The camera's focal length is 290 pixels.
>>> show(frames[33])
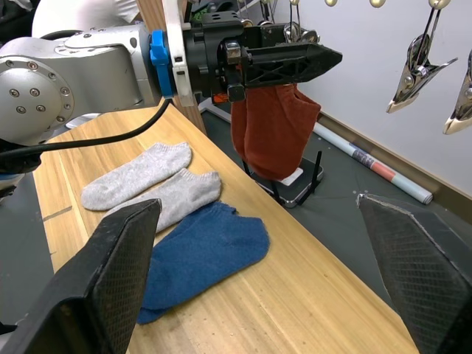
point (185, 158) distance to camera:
0.480 metres
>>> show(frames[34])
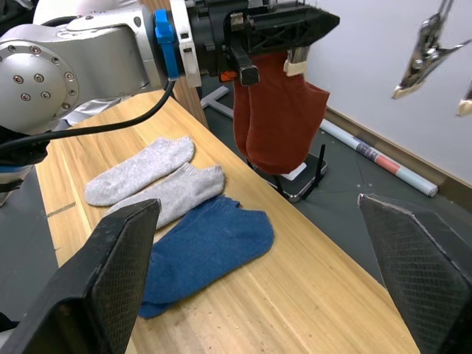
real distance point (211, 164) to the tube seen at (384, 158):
0.999 metres
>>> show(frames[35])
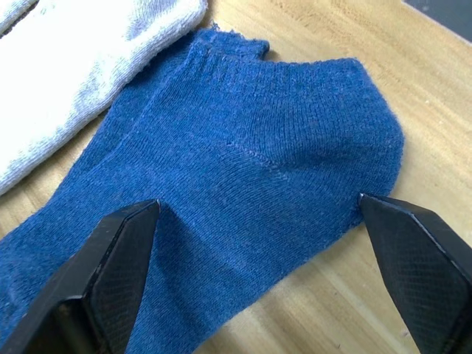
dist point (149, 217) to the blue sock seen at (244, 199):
0.032 metres
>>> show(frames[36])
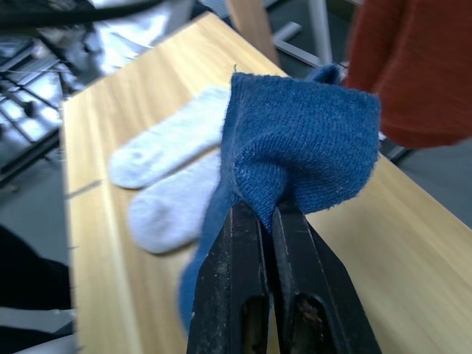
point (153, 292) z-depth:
0.243 metres
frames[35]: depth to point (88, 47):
0.132 metres
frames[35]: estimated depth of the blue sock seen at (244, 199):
0.101 metres
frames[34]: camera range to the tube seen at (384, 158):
1.205 metres
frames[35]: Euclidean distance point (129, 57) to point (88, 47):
0.026 metres
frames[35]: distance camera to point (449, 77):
0.114 metres
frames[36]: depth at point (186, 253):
0.252 metres
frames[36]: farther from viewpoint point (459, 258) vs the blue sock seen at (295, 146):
point (459, 258)
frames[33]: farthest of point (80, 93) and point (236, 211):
point (236, 211)
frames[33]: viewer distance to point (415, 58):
0.186 metres
